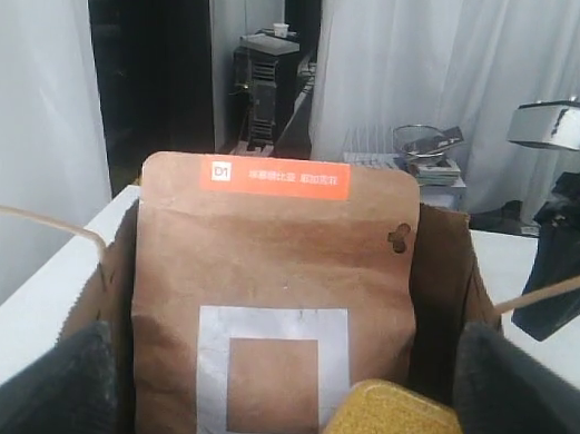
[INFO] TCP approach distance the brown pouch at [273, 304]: 3.8 in
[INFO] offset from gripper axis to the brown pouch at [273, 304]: left 0.2 in and down 1.6 in
